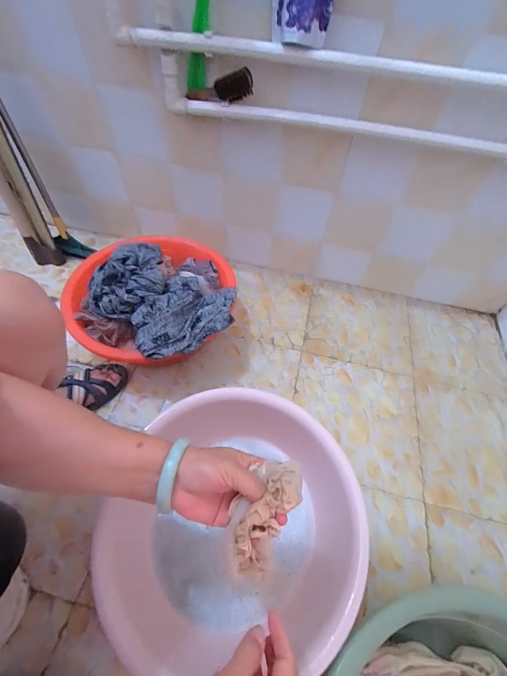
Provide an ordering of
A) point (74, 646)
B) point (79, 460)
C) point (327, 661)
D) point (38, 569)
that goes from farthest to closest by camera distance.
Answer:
point (38, 569), point (74, 646), point (327, 661), point (79, 460)

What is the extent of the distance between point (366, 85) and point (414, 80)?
81 millimetres

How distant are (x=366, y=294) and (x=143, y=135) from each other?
719 millimetres

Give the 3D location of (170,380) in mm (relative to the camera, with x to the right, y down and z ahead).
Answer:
(-201, 102, 710)

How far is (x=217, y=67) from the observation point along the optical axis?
0.528m

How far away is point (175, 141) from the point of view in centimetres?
66.6

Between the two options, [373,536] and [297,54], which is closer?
[297,54]

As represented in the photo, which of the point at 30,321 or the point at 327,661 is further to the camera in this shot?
the point at 327,661

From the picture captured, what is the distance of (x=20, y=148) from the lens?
64.3 cm

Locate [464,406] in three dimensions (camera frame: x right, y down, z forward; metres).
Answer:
(0.507, 0.165, 0.705)

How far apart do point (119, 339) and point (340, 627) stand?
1.965ft

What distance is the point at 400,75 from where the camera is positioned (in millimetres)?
511

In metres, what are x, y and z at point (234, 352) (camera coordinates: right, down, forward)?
(-0.049, 0.038, 0.760)

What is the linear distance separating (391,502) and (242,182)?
0.798m

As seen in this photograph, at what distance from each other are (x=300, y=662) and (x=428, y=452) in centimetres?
45.8

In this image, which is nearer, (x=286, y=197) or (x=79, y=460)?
(x=79, y=460)

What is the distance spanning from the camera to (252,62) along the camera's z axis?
498 millimetres

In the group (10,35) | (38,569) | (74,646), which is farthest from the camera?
(10,35)

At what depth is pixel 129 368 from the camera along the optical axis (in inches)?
27.97

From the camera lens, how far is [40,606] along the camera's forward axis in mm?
479

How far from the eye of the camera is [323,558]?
0.473 m

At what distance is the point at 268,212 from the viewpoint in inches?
31.85

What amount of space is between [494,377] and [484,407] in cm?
10.6
